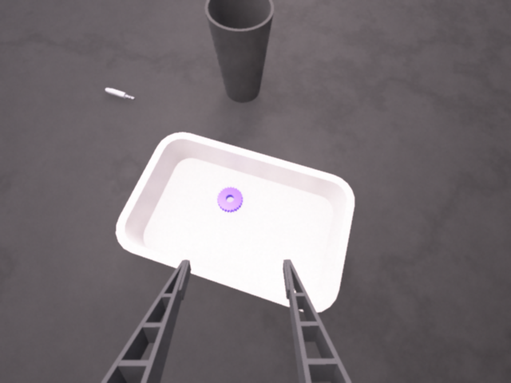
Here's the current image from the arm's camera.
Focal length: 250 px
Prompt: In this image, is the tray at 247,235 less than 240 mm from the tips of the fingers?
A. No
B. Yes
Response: B.

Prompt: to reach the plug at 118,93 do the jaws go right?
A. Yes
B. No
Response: B.

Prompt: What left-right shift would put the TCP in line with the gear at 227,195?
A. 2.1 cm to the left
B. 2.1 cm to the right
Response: A.

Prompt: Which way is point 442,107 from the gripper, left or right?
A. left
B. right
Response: B.

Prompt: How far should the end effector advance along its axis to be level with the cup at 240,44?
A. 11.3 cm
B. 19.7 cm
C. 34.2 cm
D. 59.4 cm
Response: B.

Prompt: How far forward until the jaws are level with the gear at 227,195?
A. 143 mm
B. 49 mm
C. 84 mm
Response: A.

